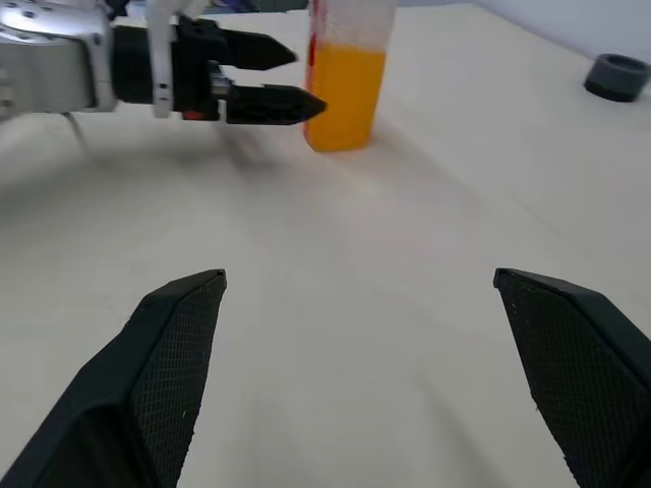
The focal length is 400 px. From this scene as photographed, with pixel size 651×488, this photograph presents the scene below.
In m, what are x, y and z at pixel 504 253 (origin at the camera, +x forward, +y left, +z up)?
(0.276, -0.127, -0.007)

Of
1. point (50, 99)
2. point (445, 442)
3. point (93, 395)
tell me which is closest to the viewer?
point (93, 395)

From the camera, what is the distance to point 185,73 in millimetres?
274

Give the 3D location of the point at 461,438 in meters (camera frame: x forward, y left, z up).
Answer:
(0.180, -0.064, -0.089)

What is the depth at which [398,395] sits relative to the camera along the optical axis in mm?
195

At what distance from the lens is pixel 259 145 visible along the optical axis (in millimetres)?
350

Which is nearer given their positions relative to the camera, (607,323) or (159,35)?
(607,323)

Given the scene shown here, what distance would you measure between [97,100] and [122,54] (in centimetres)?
3.6

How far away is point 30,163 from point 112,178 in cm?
6.9

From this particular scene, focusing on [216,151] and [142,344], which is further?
[216,151]

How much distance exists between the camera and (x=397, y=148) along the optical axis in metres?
0.367

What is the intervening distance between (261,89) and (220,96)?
3.0cm

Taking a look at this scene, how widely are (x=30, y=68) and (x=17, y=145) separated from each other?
105 millimetres

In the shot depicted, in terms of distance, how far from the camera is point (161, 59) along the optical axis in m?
0.264

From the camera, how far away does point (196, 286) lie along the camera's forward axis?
0.086 metres

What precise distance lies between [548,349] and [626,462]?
23mm

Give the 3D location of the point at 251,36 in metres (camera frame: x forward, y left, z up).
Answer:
(0.332, 0.057, 0.173)

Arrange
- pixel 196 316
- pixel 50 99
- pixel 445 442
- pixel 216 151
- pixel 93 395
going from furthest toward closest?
pixel 216 151 → pixel 50 99 → pixel 445 442 → pixel 196 316 → pixel 93 395

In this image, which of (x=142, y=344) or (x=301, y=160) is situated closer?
(x=142, y=344)

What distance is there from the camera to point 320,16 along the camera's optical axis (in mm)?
294

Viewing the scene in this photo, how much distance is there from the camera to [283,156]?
0.342 m

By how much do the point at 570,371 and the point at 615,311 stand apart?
0.54 inches

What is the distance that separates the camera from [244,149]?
34.3 centimetres
